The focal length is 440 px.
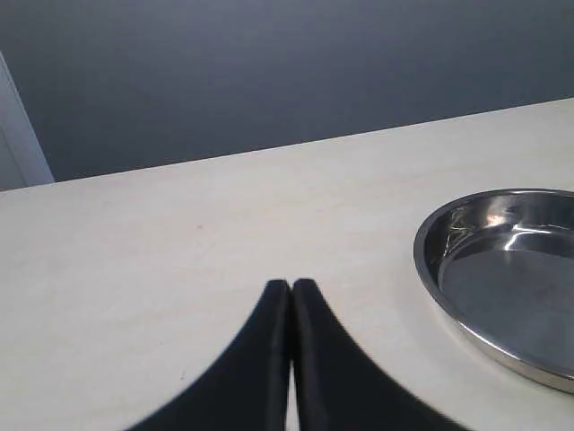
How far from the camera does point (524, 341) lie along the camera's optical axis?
33.2 centimetres

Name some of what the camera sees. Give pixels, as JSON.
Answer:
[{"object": "steel dish", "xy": [430, 270]}]

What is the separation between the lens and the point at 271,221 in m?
0.515

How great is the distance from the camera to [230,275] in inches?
17.27

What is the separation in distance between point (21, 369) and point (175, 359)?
0.424 feet

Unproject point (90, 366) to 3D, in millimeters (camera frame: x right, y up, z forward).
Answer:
(-157, -138, 359)

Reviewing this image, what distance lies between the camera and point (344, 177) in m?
0.590

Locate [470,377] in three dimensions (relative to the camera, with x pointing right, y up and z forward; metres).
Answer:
(0.130, -0.128, 0.314)

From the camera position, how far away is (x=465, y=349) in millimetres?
334

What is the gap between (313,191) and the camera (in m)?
0.565

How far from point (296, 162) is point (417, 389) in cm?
39.4

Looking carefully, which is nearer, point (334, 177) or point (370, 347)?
point (370, 347)

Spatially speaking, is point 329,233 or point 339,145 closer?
point 329,233

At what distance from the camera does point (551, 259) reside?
40.4cm

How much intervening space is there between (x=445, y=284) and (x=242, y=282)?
18.6 cm

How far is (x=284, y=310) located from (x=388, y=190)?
0.468m

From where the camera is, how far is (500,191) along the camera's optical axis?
0.444 m

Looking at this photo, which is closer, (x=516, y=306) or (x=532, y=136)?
(x=516, y=306)
